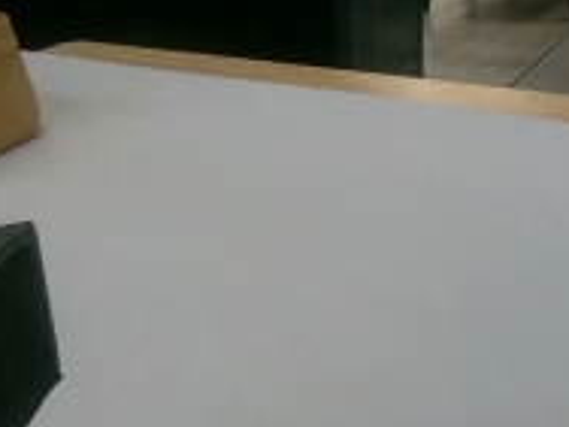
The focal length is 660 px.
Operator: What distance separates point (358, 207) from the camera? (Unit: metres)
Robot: 0.326
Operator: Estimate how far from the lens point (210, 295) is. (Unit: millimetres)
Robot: 275
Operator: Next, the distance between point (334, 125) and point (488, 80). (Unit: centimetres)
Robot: 229.6
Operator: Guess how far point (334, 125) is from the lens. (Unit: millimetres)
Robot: 425
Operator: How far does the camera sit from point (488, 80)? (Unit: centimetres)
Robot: 254.1
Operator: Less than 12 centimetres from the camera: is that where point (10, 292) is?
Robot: Yep.
